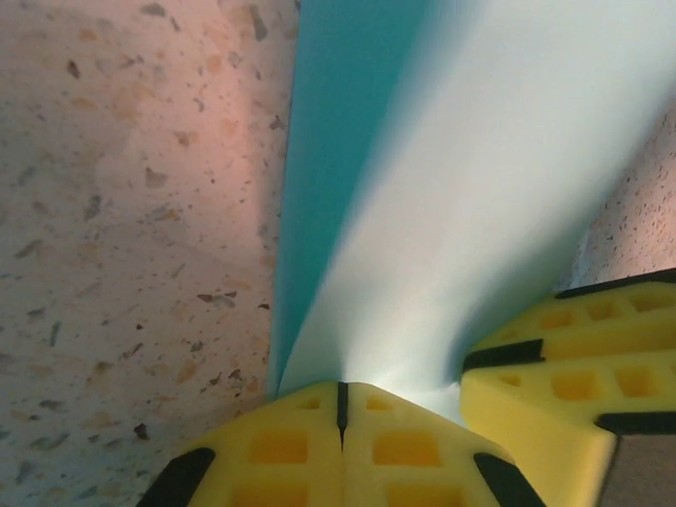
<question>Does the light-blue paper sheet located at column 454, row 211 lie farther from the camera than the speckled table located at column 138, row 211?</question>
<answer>Yes.</answer>
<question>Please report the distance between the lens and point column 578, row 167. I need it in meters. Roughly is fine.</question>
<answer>0.12 m.</answer>
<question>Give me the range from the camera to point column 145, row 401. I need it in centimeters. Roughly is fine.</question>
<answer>7 cm.</answer>
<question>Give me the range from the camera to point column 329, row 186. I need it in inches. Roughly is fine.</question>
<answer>3 in.</answer>
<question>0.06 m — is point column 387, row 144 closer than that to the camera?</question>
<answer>No.</answer>
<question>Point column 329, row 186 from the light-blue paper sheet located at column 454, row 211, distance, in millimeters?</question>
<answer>36 mm.</answer>
